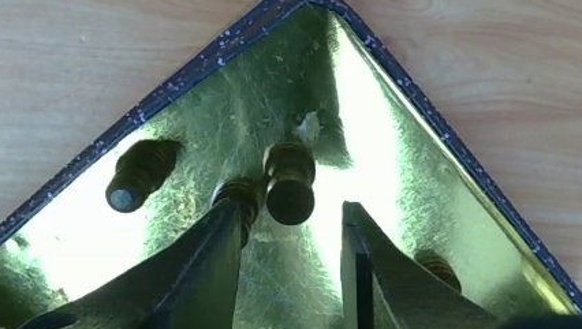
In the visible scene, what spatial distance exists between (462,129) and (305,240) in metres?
0.07

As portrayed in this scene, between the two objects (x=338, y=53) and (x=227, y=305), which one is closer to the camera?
(x=227, y=305)

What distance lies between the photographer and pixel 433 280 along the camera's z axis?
0.307 feet

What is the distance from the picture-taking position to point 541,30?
18.3 cm

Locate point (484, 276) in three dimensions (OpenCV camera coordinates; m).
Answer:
(0.069, 0.040, 0.209)

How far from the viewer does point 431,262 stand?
0.20 meters

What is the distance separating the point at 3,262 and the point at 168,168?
66 mm

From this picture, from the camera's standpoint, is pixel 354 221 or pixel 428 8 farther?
pixel 428 8

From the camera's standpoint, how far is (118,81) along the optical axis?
0.19 metres

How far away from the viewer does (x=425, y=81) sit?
0.19 m

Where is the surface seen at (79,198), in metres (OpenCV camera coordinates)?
(-0.068, 0.011, 0.193)

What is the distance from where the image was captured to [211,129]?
0.19 m

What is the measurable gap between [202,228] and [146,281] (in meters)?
0.03

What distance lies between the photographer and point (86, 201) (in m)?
0.19

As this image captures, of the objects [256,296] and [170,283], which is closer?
[170,283]

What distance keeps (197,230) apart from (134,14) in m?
0.09

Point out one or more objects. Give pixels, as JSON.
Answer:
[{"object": "tin", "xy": [190, 79]}]

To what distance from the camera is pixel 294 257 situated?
20.5 cm
